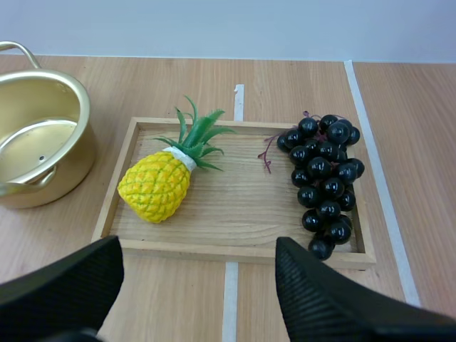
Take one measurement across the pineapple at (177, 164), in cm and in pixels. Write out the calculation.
Real size ≈ 12.5 cm
Edges: (138, 215), (220, 110)
Size in the image = √((220 − 138)² + (215 − 110)²) = 133 px
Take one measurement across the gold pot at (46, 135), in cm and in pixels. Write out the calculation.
Real size ≈ 15.0 cm
Edges: (47, 70), (47, 202)
Size in the image = 202 − 70 = 132 px
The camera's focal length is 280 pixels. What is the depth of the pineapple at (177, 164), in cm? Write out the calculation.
Distance from the camera = focal length × real size ÷ size in the image = 280 × 12.5 ÷ 133 = 26.3 cm
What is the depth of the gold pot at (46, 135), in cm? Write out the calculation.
Distance from the camera = focal length × real size ÷ size in the image = 280 × 15.0 ÷ 132 = 31.8 cm
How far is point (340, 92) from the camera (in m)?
0.39
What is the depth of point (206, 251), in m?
0.25
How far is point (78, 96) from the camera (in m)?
0.29
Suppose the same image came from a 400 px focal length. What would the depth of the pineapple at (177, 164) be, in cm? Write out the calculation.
Distance from the camera = focal length × real size ÷ size in the image = 400 × 12.5 ÷ 133 = 37.6 cm
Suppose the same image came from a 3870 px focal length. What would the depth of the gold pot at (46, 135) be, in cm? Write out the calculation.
Distance from the camera = focal length × real size ÷ size in the image = 3870 × 15.0 ÷ 132 = 439.8 cm
